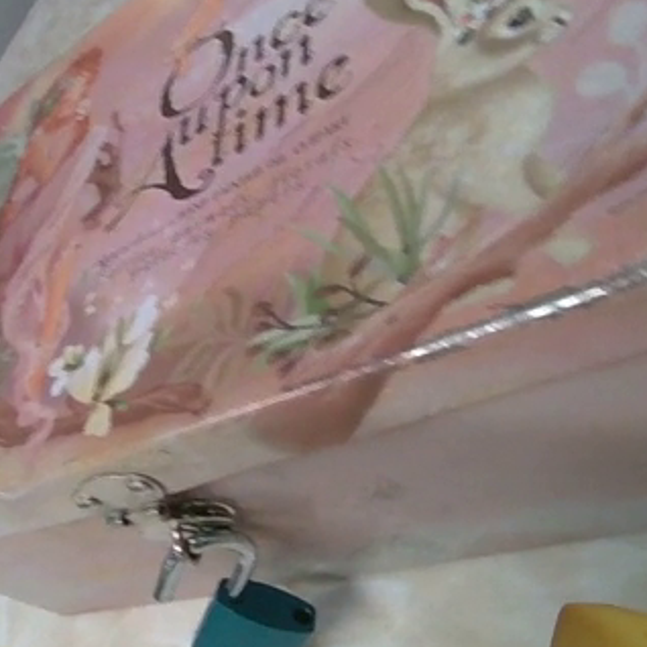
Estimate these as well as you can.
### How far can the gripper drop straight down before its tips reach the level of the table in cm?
10.0 cm

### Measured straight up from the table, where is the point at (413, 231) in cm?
8.6 cm

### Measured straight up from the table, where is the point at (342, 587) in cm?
0.0 cm

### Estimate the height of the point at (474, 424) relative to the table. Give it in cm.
6.1 cm

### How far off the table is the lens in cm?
17.2 cm

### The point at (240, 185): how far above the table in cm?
8.5 cm

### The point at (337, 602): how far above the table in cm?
0.0 cm

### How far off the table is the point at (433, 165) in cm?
8.6 cm

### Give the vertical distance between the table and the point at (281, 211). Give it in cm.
8.5 cm

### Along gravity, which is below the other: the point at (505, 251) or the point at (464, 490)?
the point at (464, 490)

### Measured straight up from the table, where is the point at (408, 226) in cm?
8.6 cm

